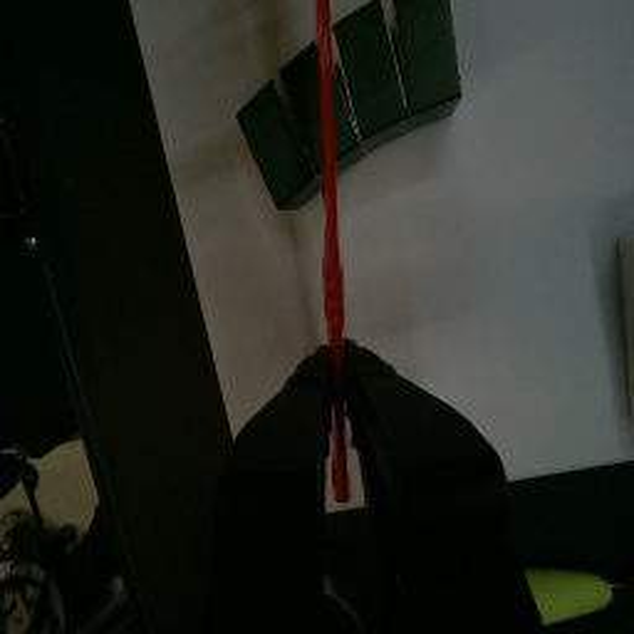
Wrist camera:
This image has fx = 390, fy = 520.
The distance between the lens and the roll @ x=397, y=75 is 15 centimetres.
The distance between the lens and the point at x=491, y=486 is 7 centimetres.
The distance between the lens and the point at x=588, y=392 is 18 centimetres.
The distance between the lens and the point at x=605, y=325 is 18 centimetres.
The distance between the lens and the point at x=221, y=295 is 22 centimetres.
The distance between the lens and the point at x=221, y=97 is 21 centimetres.
